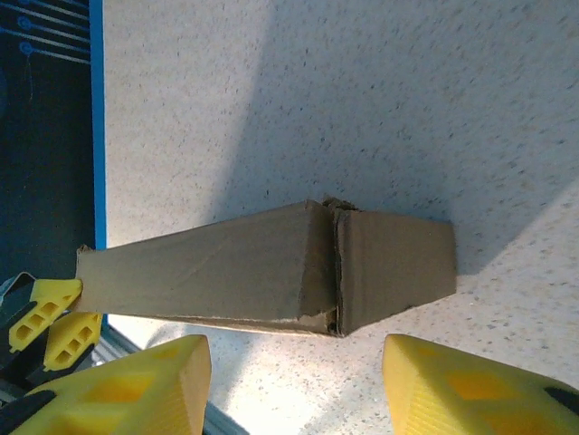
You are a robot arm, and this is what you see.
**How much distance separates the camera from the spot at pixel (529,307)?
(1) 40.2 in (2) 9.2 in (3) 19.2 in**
2

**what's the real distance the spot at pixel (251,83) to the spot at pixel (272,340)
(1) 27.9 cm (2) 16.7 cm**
1

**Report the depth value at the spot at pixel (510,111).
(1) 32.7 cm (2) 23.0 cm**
2

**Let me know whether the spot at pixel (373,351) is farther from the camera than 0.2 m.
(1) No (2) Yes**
2

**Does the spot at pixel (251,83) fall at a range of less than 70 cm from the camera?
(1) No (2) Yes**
2

